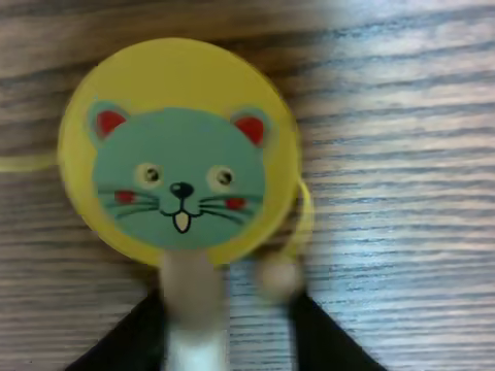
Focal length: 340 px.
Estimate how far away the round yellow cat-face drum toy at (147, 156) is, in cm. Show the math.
Real size ~ 5.2 cm
Edges: (59, 168), (298, 138)
Size in the image = sqrt((298 - 59)**2 + (168 - 138)**2) = 241 px
Distance = focal length * real size / size in the image = 340 * 5.2 / 241 = 7.3 cm
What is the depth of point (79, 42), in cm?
7.1
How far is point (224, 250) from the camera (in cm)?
7.9
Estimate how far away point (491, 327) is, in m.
0.09
